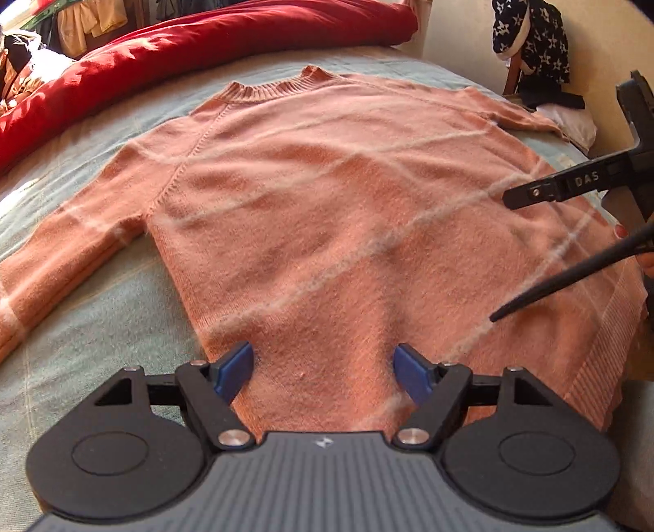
farther of pixel (187, 103) and pixel (256, 199): Pixel (187, 103).
viewer distance to pixel (556, 97): 79.6cm.
Euclidean pixel (187, 103)–pixel (299, 33): 37.5cm.
